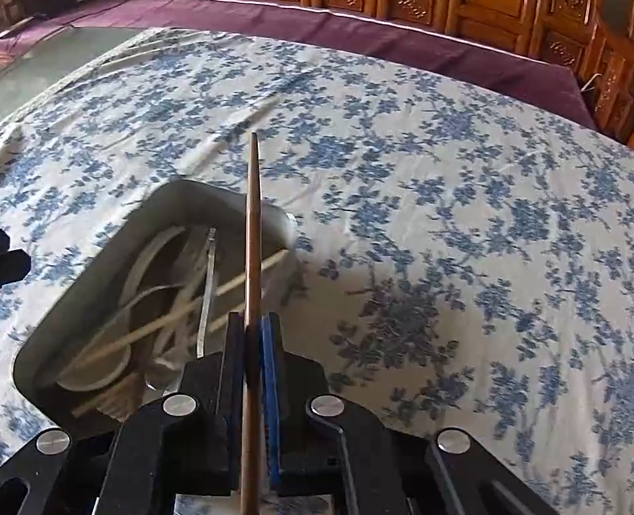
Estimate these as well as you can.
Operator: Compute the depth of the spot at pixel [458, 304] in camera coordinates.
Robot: 316 millimetres
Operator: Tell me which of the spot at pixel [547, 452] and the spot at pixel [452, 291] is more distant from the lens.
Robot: The spot at pixel [452, 291]
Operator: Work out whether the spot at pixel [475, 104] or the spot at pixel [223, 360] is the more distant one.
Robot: The spot at pixel [475, 104]
